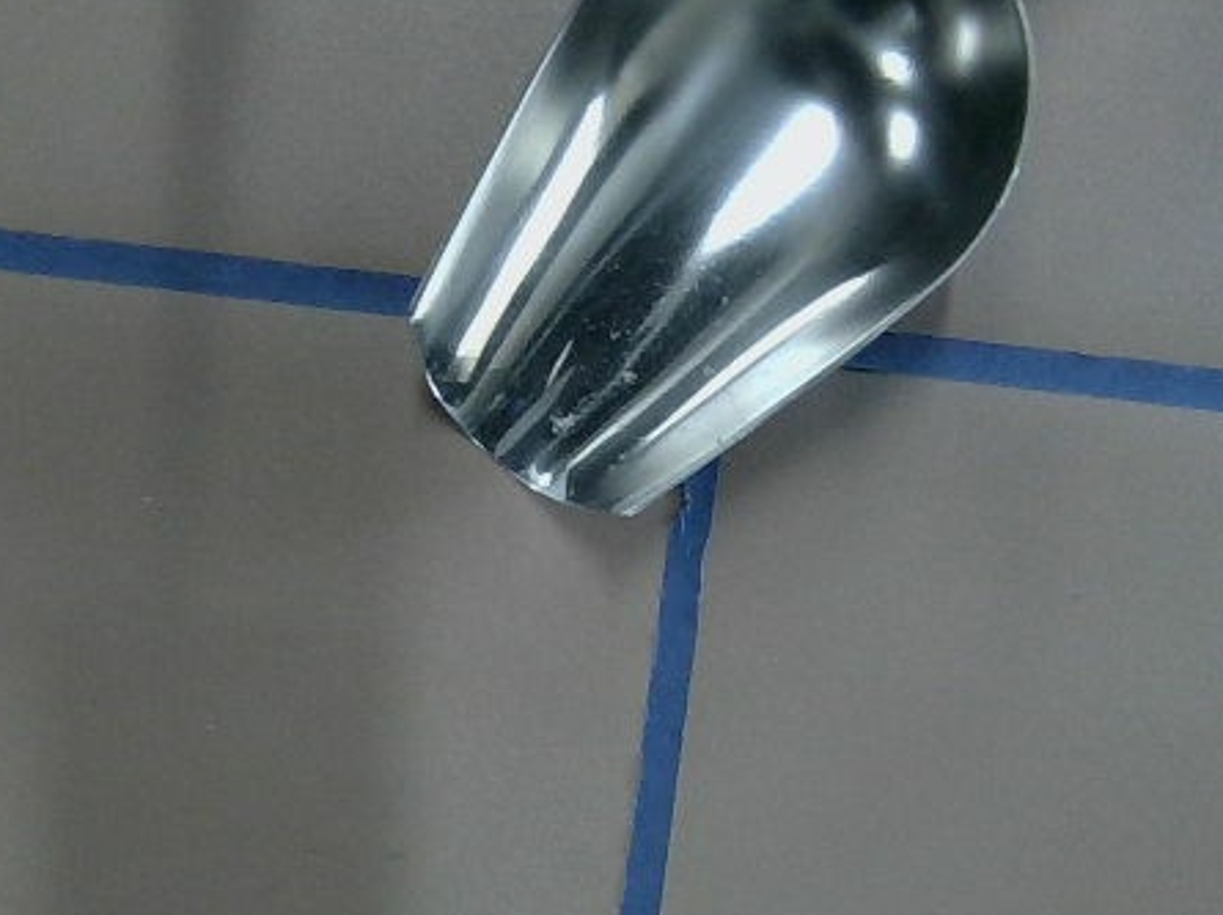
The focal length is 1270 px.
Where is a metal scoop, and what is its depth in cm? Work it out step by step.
Position in the image: (729, 177)
Opposite edges: (545, 57), (906, 314)
Size in the image = √((906 − 545)² + (314 − 57)²) = 443 px
Real size ≈ 9.4 cm
Distance from the camera = focal length × real size / size in the image = 1270 × 9.4 / 443 = 26.9 cm
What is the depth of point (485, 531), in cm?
31.1
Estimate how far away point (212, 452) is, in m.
0.31
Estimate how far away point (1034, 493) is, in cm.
30.7
